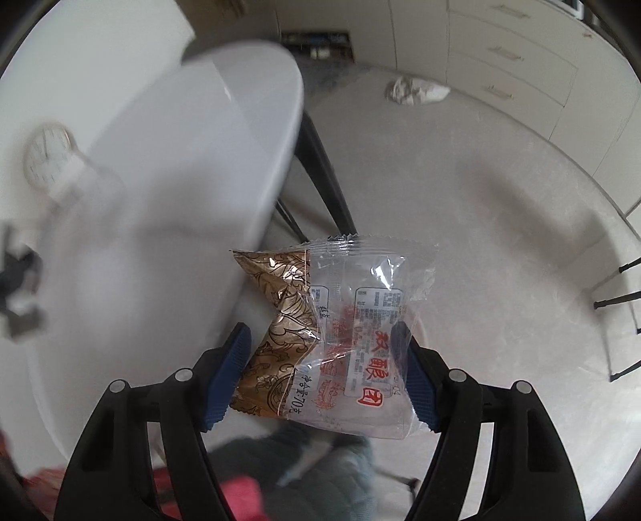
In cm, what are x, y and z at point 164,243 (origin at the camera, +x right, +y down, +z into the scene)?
(-16.9, -2.4, 23.0)

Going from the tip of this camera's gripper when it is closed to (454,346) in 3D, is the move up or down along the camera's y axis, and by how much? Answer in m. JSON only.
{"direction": "down", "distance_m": 0.253}

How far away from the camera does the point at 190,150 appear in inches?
11.20

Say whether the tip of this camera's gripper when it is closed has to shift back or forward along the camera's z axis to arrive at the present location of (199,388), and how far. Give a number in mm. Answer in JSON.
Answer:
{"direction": "back", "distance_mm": 63}

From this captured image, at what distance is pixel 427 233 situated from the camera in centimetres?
91.7

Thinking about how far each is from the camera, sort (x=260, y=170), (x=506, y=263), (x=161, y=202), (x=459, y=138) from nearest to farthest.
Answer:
1. (x=260, y=170)
2. (x=161, y=202)
3. (x=506, y=263)
4. (x=459, y=138)

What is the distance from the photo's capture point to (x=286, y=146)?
0.766ft

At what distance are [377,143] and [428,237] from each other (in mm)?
579

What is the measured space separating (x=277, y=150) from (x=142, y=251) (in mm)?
196

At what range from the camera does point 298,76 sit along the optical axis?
293mm

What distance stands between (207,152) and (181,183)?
0.05 m

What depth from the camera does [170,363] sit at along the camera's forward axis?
0.588 ft

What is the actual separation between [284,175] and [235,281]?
0.11 meters

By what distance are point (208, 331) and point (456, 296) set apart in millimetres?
863

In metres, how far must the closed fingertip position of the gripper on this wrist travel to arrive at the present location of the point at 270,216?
0.12

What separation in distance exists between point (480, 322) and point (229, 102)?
972 mm

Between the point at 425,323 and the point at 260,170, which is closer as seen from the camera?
the point at 260,170

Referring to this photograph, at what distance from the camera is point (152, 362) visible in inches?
7.23

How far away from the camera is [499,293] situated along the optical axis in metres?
0.76

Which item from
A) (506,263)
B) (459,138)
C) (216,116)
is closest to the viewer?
(216,116)

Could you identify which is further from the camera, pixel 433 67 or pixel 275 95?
pixel 433 67

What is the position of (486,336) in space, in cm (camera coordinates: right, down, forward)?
(60.5, 25.8, 72.8)

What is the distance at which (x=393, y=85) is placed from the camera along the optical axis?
130.5cm

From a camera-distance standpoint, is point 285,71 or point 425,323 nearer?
point 285,71

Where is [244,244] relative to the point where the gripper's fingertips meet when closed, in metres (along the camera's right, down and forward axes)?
(-0.065, -0.054, 0.072)

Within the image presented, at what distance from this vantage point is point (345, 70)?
4.908 feet

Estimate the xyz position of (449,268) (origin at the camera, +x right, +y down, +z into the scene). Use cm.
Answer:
(49.0, 1.1, 84.9)
